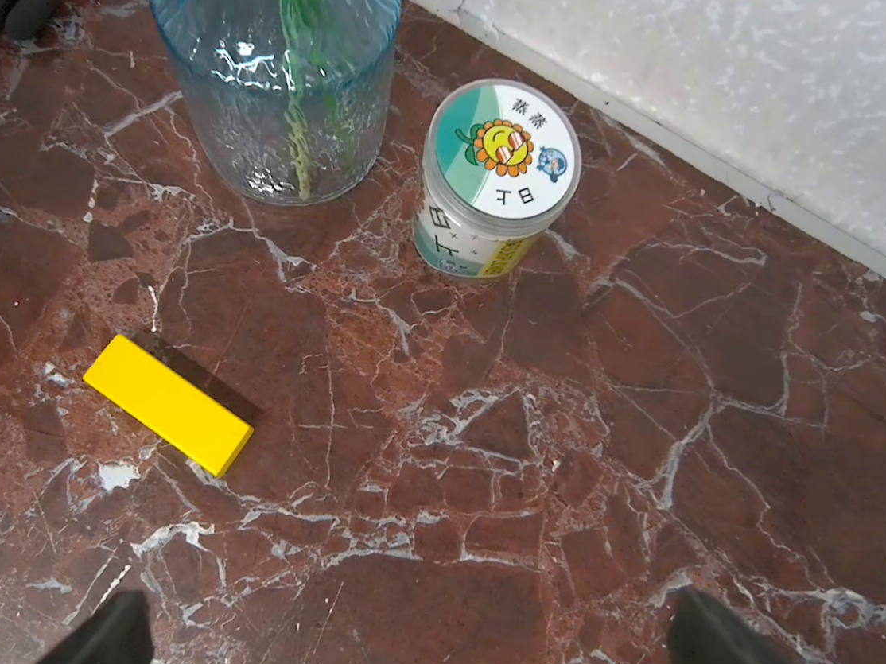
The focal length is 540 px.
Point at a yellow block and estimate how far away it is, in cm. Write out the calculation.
Position in the image: (141, 386)
Edges: (99, 356), (237, 454)
Size in pixels = sqrt((237 - 99)**2 + (454 - 356)**2) = 169 px
Physical size ~ 9.2 cm
Depth = focal length * physical size / size in pixels = 540 * 9.2 / 169 = 29.4 cm
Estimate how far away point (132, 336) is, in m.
0.318
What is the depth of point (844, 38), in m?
0.327
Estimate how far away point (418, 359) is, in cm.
33.6
